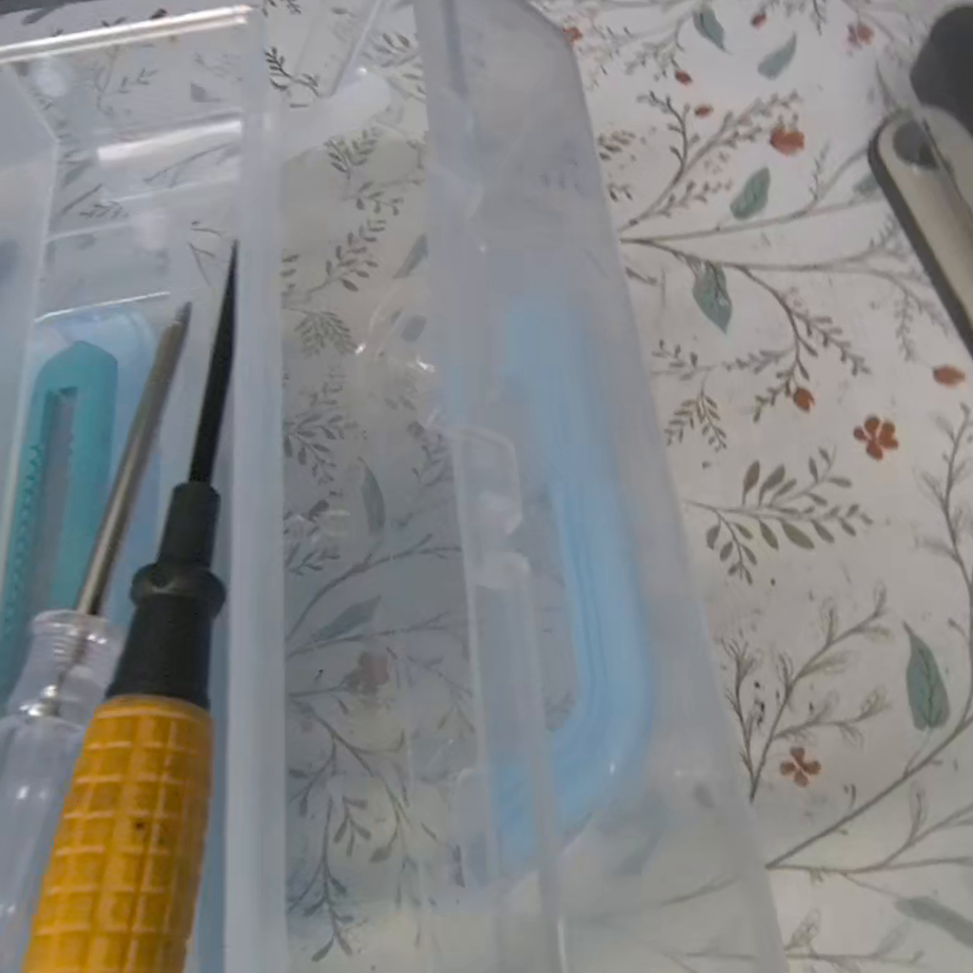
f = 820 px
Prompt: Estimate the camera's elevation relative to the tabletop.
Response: 0.281 m

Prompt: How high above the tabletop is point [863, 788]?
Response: 0.000 m

